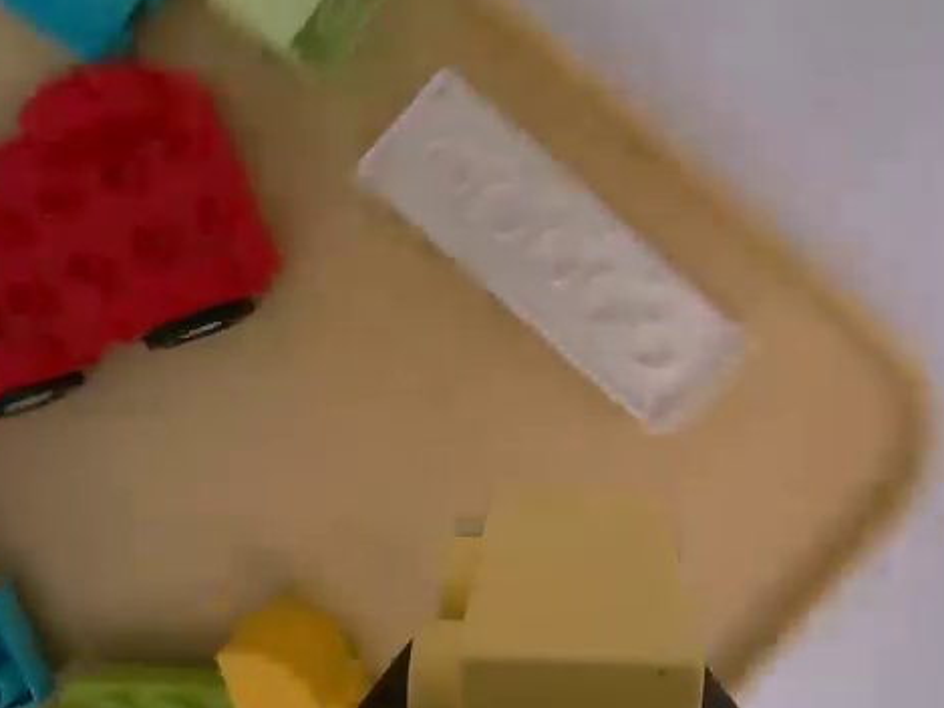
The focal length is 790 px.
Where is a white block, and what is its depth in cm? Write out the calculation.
Position in the image: (548, 246)
Opposite edges: (509, 309), (602, 202)
Size in pixels = sqrt((602 - 509)^2 + (309 - 202)^2) = 142 px
Physical size: about 3.4 cm
Distance from the camera = focal length * physical size / size in pixels = 790 * 3.4 / 142 = 18.9 cm
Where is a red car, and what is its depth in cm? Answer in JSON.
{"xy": [75, 224], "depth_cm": 18.1}
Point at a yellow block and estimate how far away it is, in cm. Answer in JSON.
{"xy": [570, 676], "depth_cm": 5.9}
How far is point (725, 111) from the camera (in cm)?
19.2
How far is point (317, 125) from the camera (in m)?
0.196
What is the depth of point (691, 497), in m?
0.207
